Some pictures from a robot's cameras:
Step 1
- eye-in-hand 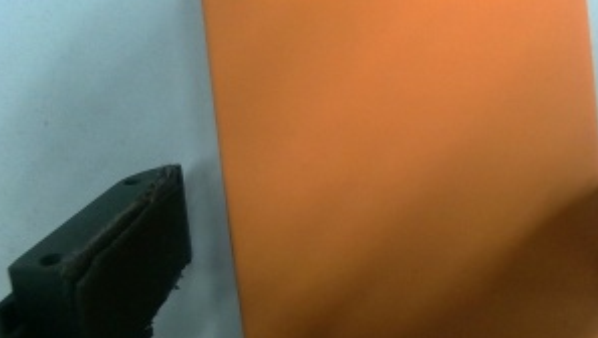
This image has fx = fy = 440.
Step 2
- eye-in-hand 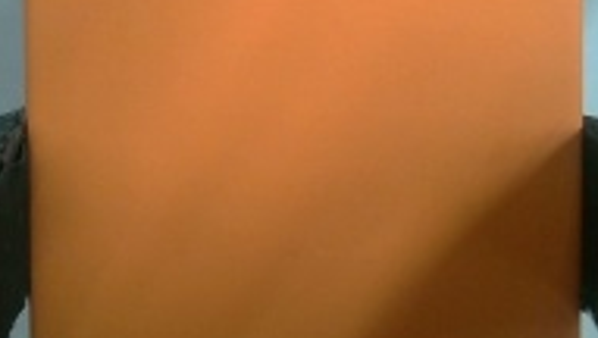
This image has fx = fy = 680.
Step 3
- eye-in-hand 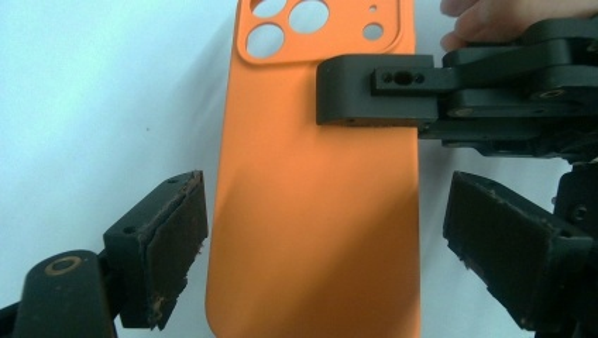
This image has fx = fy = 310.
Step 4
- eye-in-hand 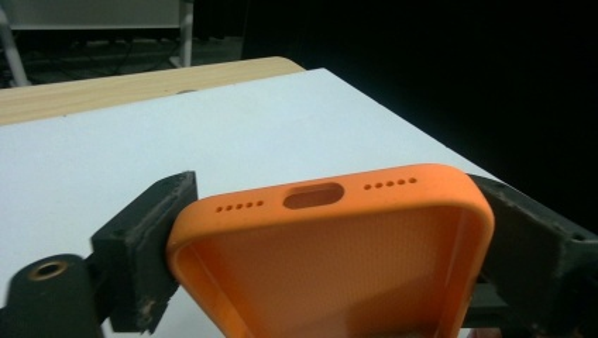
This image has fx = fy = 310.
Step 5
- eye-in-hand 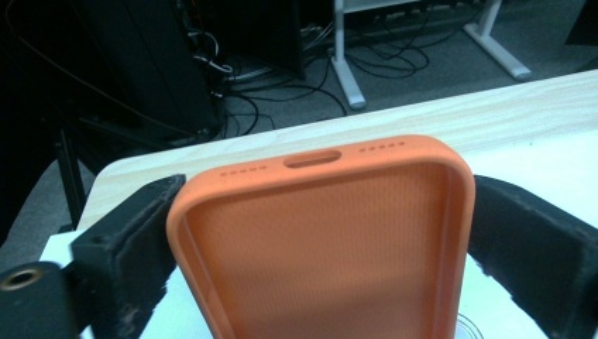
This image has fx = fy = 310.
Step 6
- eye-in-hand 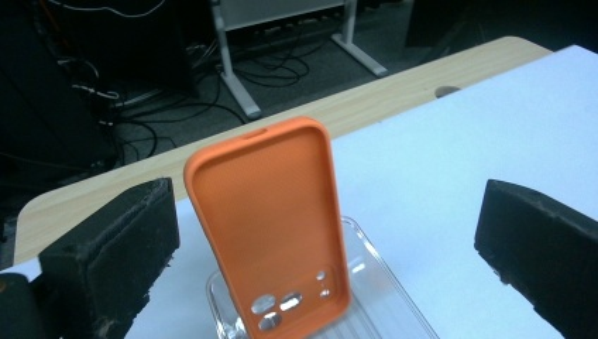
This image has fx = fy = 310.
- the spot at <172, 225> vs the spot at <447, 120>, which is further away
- the spot at <447, 120>
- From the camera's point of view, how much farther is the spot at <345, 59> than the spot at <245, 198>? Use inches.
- 62.2 inches
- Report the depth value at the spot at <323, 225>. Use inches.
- 7.6 inches
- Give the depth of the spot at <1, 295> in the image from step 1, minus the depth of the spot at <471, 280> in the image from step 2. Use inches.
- 1.0 inches
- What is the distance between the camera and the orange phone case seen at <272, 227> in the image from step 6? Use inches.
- 7.0 inches
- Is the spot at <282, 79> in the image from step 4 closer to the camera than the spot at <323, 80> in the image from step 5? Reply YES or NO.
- YES
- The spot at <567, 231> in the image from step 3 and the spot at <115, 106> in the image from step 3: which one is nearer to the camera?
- the spot at <567, 231> in the image from step 3
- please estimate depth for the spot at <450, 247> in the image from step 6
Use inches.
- 10.5 inches
